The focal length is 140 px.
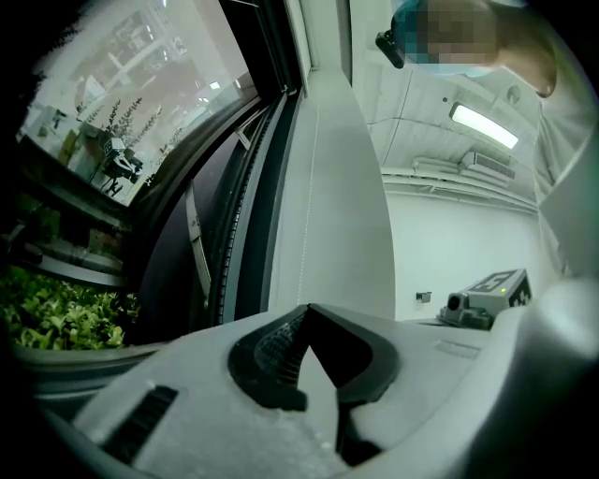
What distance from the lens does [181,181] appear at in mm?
284

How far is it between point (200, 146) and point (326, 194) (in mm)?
367

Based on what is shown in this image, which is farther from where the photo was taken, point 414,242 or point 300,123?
point 414,242

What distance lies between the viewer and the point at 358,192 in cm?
28.0

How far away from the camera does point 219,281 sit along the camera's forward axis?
190mm

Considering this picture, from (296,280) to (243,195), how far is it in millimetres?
179

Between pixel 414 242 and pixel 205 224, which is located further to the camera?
pixel 414 242

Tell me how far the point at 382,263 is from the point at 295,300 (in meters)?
0.170

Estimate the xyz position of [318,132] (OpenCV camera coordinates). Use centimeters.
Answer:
(4.8, -32.0, 36.5)

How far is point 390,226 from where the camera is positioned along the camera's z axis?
0.804ft

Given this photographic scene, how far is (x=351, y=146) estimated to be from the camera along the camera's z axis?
323 millimetres

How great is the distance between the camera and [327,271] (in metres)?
0.248

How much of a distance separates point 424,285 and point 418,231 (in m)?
0.710

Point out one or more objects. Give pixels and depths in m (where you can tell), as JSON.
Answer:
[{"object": "bead chain", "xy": [303, 253]}, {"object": "grey wall", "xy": [327, 187], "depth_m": 0.299}]

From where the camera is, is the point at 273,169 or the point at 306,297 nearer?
the point at 306,297

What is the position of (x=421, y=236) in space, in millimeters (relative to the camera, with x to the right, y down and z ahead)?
(1577, -32, 1554)

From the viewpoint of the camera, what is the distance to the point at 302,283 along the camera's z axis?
0.818ft

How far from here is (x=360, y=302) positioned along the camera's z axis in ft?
0.720
